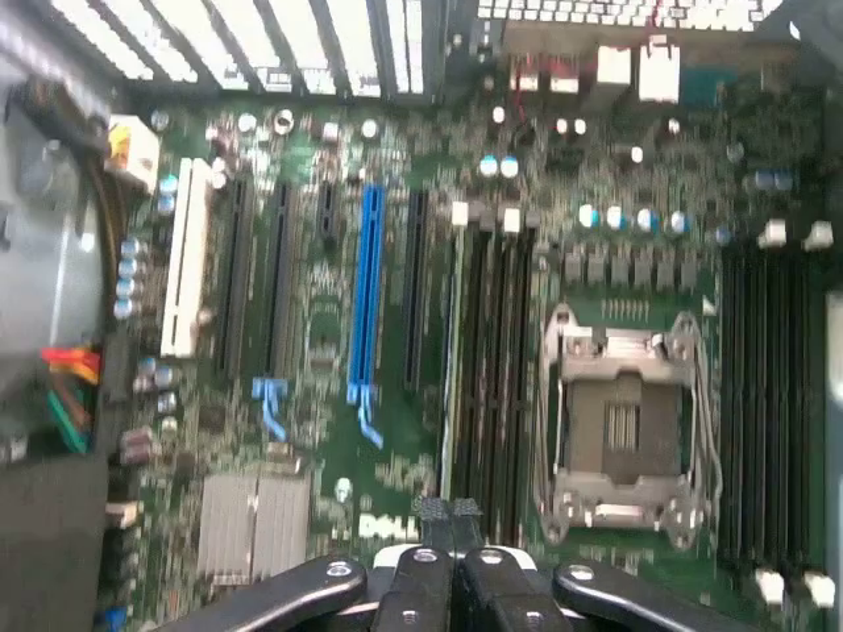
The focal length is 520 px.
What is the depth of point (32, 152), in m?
0.191
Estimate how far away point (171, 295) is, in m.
0.223
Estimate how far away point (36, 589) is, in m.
0.171
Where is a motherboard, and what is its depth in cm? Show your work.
Pixel: (387, 308)
Edges: (141, 352), (810, 352)
Span in the image = 810 − 141 = 669 px
Physical span ≈ 30.1 cm
Depth = focal length × physical span / span in the image = 520 × 30.1 / 669 = 23.4 cm
